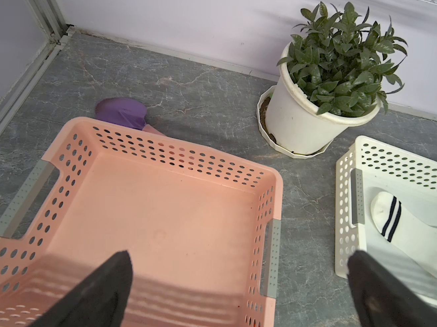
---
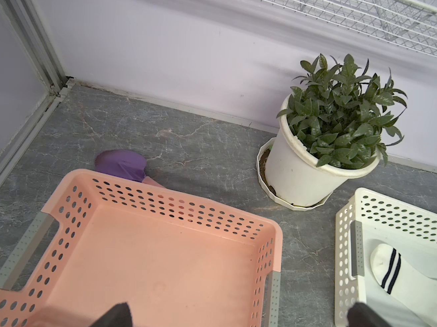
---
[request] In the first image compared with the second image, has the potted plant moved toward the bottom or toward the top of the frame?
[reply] Toward the top.
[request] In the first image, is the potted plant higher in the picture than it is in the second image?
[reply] Yes.
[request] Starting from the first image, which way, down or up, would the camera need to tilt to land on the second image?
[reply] Up.
